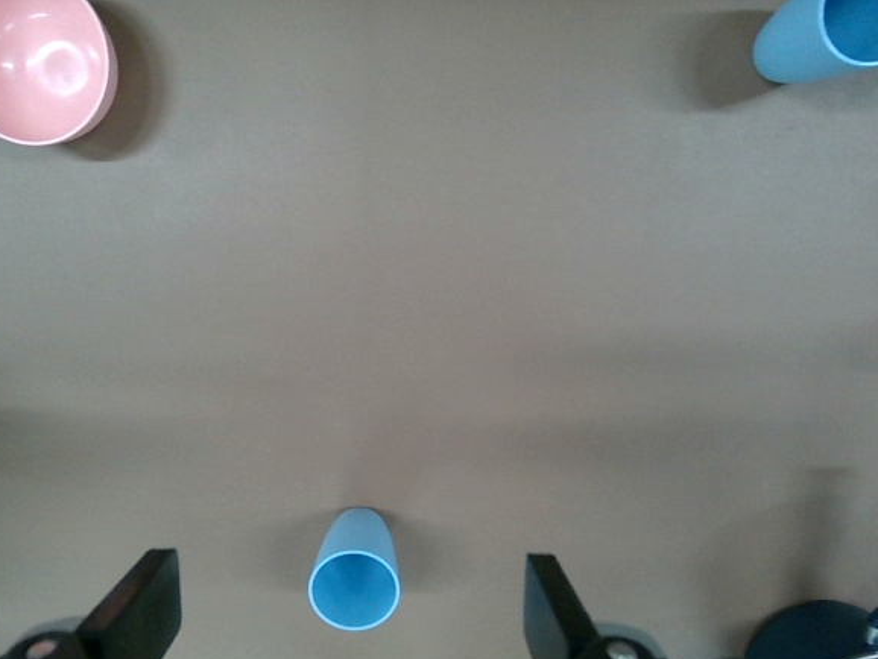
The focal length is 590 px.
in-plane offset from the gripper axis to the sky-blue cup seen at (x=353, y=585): left by 3cm; down by 21cm
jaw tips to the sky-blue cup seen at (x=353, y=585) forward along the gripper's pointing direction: 38cm
